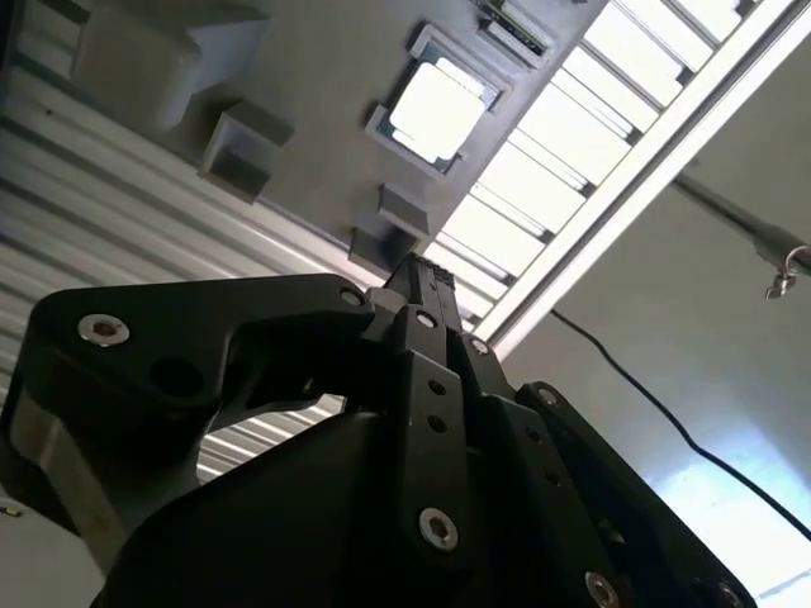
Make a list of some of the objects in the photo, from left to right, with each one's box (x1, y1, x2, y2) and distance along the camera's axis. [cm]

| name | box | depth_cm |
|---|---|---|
| white square object | [389, 60, 487, 163] | 27.2 |
| white slatted rack | [426, 0, 787, 339] | 28.3 |
| gray metal rod | [672, 174, 811, 276] | 45.8 |

